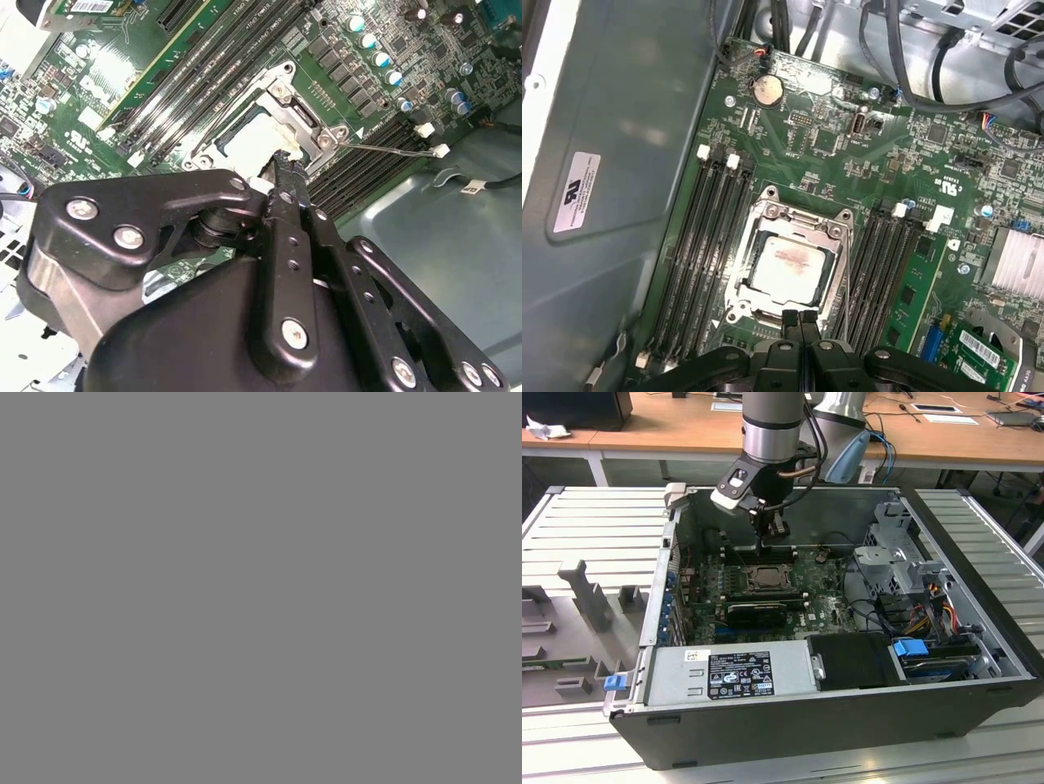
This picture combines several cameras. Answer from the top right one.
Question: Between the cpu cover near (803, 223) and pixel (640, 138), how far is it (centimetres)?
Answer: 11.7 centimetres

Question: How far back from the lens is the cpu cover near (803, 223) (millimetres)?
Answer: 224 millimetres

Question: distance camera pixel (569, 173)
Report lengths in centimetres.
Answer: 11.2 centimetres

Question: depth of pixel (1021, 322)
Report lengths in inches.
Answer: 9.2 inches

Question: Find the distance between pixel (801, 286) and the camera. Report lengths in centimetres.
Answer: 22.4 centimetres

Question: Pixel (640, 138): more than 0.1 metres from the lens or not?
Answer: yes

